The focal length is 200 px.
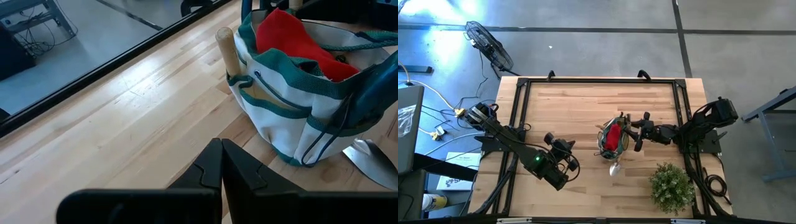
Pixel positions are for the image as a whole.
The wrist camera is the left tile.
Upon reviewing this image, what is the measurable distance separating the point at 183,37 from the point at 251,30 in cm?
33.4

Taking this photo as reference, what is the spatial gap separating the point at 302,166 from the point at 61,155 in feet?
1.271

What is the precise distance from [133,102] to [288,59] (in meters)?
0.310

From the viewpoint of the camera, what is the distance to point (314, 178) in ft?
0.870

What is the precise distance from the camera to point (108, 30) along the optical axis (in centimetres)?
271.0

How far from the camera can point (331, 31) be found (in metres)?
0.224

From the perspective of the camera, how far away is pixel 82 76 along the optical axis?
0.460 metres

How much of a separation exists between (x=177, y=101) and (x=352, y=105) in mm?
283

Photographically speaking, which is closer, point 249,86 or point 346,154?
point 249,86

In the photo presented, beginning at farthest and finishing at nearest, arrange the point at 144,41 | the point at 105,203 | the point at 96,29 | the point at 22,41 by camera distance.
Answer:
the point at 96,29
the point at 22,41
the point at 144,41
the point at 105,203

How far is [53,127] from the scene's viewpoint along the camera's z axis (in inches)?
15.35

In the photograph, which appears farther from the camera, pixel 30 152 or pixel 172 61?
pixel 172 61

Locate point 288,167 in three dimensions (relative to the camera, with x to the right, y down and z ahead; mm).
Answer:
(123, 75, 279)

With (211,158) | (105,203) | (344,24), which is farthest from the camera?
(344,24)

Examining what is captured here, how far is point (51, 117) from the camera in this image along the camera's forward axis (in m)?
0.409

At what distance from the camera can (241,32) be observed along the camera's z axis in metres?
0.245

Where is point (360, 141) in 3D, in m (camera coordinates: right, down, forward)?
(0.229, 0.039, 0.286)

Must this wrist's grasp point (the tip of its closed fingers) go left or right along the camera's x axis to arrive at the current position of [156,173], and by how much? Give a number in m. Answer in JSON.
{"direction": "left", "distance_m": 0.077}

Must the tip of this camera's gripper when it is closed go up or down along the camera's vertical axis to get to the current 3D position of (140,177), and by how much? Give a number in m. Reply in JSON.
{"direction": "down", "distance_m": 0.076}

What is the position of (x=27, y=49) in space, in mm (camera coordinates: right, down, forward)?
(-2059, -766, 2374)

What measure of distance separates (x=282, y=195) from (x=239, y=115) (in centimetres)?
31.2

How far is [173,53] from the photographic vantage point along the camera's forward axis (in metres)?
0.501

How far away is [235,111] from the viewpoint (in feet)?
1.170

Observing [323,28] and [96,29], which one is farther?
[96,29]

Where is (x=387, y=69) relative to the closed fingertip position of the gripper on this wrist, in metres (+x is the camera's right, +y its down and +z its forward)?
(0.122, -0.050, 0.031)

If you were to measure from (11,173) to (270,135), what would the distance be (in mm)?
419

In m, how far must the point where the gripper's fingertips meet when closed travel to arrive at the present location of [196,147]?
0.214
